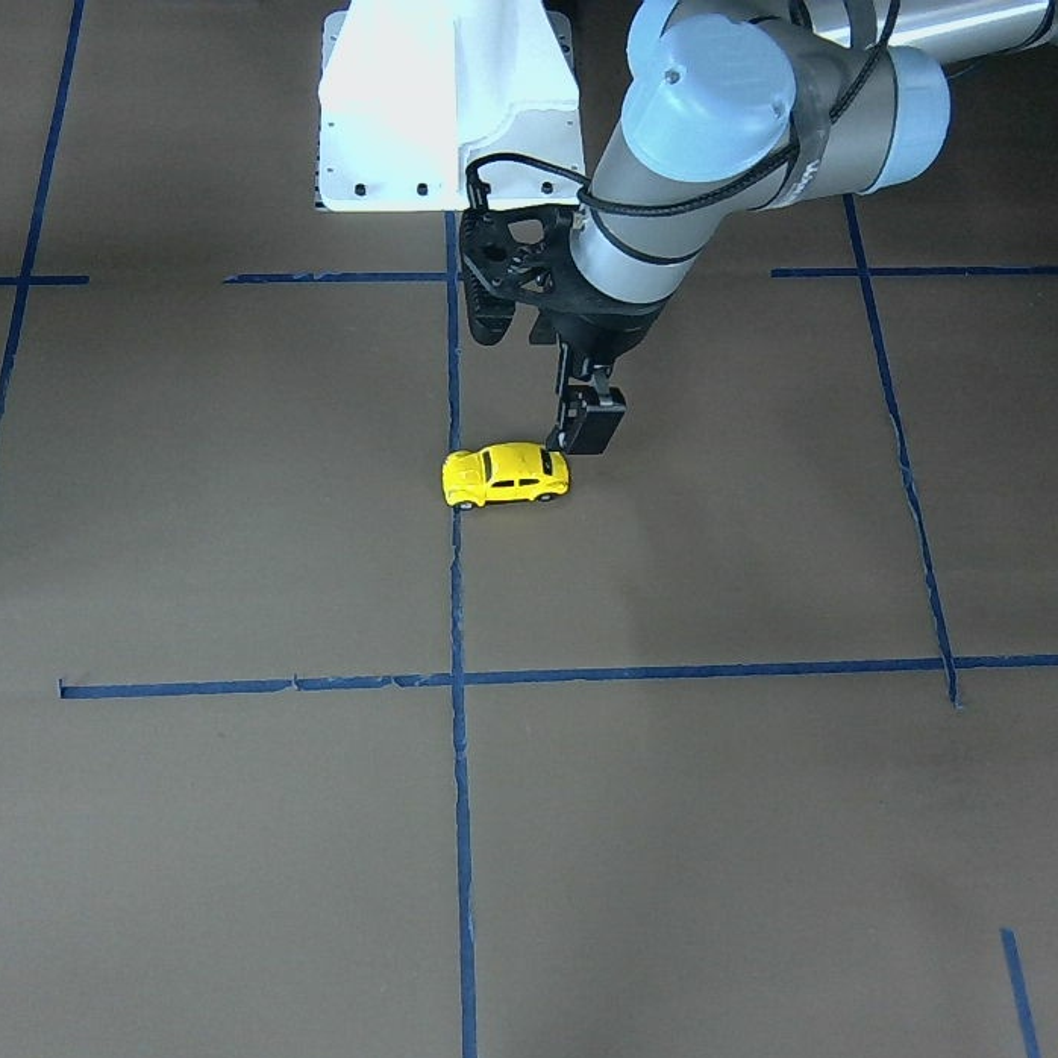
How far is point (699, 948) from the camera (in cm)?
75.8
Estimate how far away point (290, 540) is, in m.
0.879
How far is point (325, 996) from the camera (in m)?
0.732
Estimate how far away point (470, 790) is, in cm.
80.0
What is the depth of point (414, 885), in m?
0.770
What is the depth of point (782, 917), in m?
0.772
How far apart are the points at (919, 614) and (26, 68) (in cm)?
102.6
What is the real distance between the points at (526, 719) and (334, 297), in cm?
44.0
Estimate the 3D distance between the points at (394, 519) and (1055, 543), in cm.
57.3
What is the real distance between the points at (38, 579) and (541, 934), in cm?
49.0
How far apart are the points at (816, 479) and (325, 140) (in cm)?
59.0
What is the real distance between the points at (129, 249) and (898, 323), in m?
0.735
